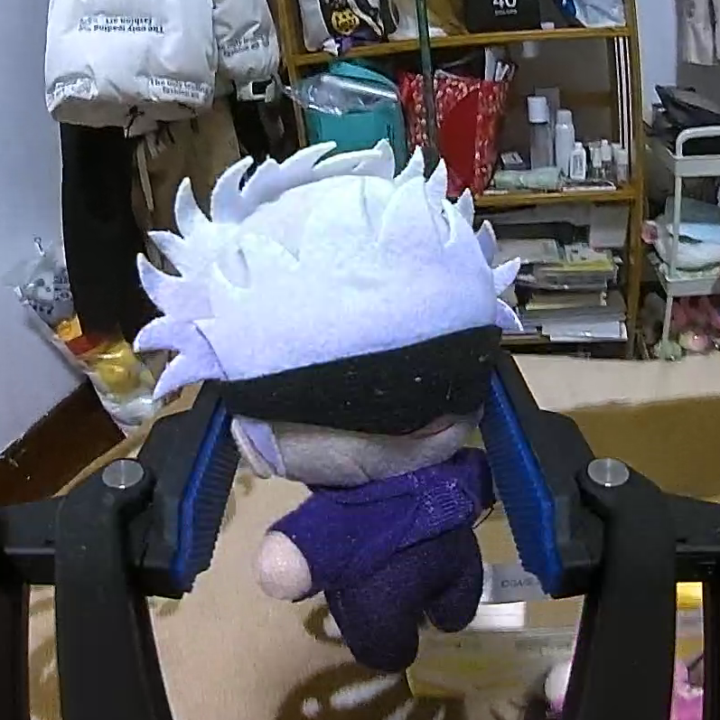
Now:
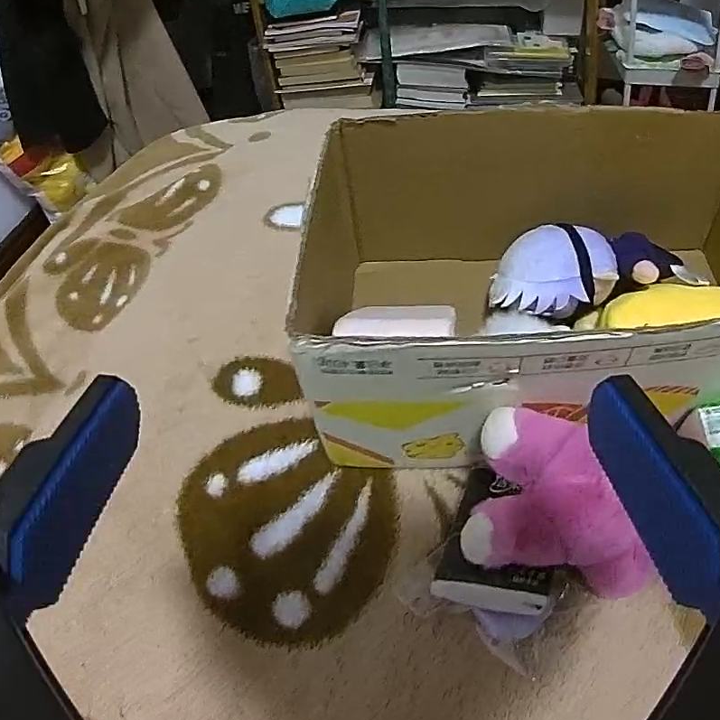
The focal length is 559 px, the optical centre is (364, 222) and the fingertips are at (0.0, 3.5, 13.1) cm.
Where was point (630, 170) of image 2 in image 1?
[674, 446]
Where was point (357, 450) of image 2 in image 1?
[437, 687]
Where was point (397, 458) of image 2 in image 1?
[466, 689]
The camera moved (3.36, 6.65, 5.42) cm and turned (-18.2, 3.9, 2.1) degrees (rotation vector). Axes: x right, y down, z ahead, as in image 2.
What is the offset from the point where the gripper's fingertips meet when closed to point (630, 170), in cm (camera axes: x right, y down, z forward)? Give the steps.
Same point in image 1: (674, 446)
Lens distortion: too large to triangulate
Depth: about 29.6 cm
Right of the camera: about 15.3 cm
Down from the camera: about -3.0 cm
From the fingertips = (right, down, depth) - fingertips = (15.3, -3.0, 29.6) - (0.0, 3.5, 13.1) = (15.3, -6.5, 16.5) cm
Between the fingers? no
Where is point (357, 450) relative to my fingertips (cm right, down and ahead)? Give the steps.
Same point in image 1: (437, 687)
Lens distortion: too large to triangulate
Depth: about 24.3 cm
Right of the camera: about -0.3 cm
Down from the camera: about 10.5 cm
From the fingertips = (right, down, depth) - fingertips = (-0.3, 10.5, 24.3) - (0.0, 3.5, 13.1) = (-0.3, 7.0, 11.2) cm
Between the fingers? no
